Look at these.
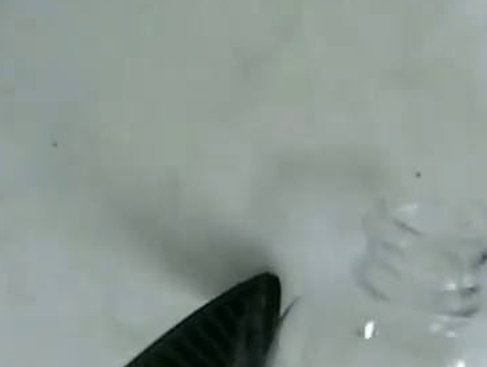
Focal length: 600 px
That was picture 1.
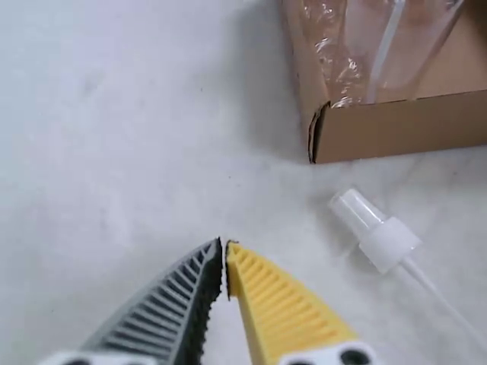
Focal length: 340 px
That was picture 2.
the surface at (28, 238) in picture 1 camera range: 136 millimetres.
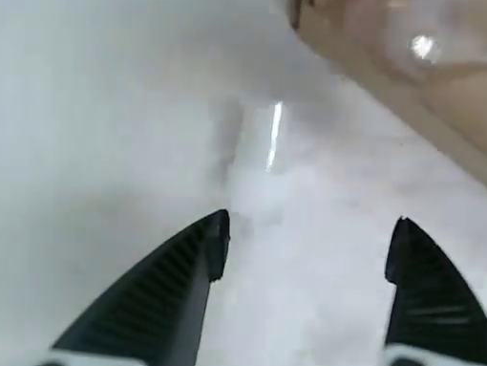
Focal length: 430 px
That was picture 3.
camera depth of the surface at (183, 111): 166 millimetres.
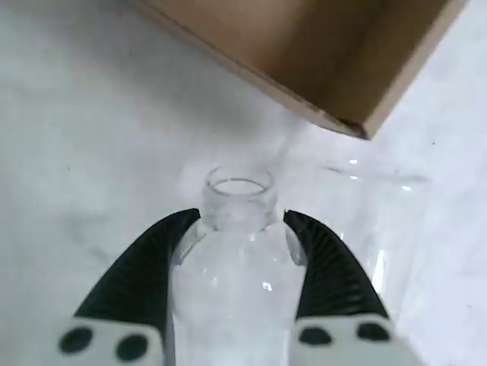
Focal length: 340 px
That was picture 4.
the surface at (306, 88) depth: 140 millimetres.
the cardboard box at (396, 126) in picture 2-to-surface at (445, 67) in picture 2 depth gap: 52 millimetres.
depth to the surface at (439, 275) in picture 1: 124 millimetres.
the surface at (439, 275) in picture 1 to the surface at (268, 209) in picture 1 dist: 39 millimetres.
